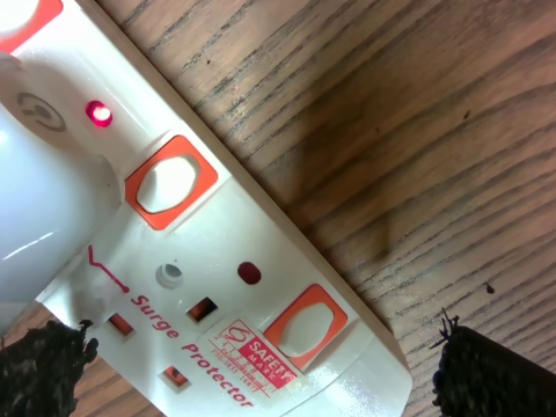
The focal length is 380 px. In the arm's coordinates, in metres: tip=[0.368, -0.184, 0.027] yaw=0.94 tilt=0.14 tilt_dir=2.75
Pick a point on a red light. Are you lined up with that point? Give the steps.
Red light: pixel (99, 111)
Spot straight below the gripper: (264, 324)
Gap right in the image ~ -0.040 m
Gap up in the image ~ 0.056 m
Image right, in the arm's axes = (cos(yaw), sin(yaw)) = (cos(0.94), sin(0.94)) = (0.590, 0.808)
Image up, in the arm's axes = (-sin(yaw), cos(yaw)) = (-0.808, 0.590)
Move = gap right * image right + gap up * image up = -0.040 * (0.590, 0.808) + 0.056 * (-0.808, 0.590) = (-0.069, 0.001) m
Goal = tip + move = (0.368, -0.184) + (-0.069, 0.001) = (0.299, -0.183) m
Length of the move = sqrt((-0.069)**2 + 0.001**2) = 0.069 m
Lined up (within 0.02 m)? 0.069 >= 0.02, so no
